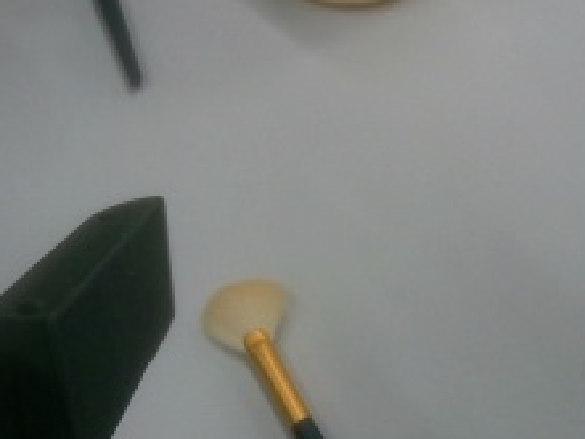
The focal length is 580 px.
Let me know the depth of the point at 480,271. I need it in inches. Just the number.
8.7
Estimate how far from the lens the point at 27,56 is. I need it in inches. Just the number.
11.9
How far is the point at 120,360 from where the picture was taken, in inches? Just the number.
3.2
